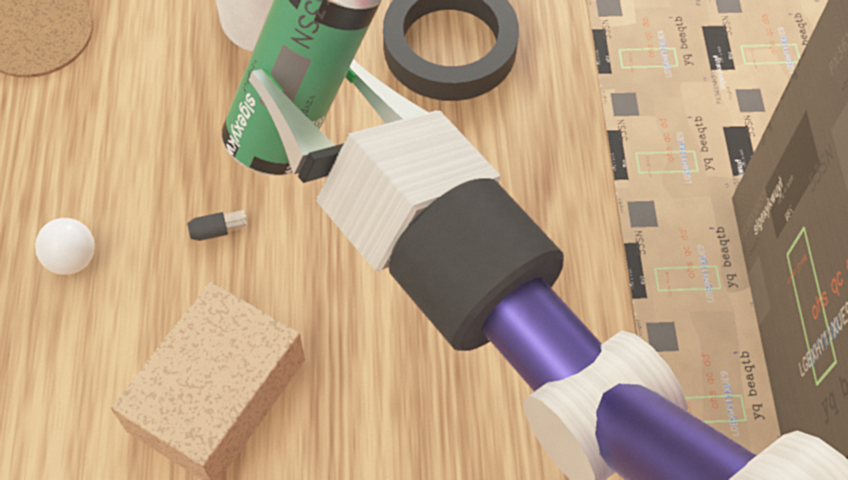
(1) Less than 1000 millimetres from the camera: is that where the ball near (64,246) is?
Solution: Yes
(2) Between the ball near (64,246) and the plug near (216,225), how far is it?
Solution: 106 millimetres
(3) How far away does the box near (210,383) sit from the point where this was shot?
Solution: 726 millimetres
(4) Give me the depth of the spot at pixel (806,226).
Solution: 1355 millimetres
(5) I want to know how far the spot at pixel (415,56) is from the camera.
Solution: 883 millimetres
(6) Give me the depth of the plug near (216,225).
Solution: 821 millimetres
